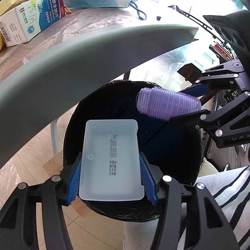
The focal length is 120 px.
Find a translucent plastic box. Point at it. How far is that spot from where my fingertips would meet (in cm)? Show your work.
Where the fingertips would meet: pixel (110, 158), depth ≈ 13.1 cm
Translucent plastic box: pixel (109, 161), depth ≈ 9.6 cm
Forward = object depth - fingertip depth = 9.6 - 13.1 = -3.5 cm
Right of the fingertips ≈ 0.0 cm
Down from the fingertips ≈ -0.7 cm
Straight-line distance = sqrt(forward^2 + right^2 + down^2) = sqrt((-3.5)^2 + 0.0^2 + (-0.7)^2) = 3.6 cm
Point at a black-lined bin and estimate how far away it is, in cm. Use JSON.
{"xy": [186, 169], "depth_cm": 16.1}
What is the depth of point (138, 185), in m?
0.09
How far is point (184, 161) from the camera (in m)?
0.17
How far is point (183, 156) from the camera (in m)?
0.17
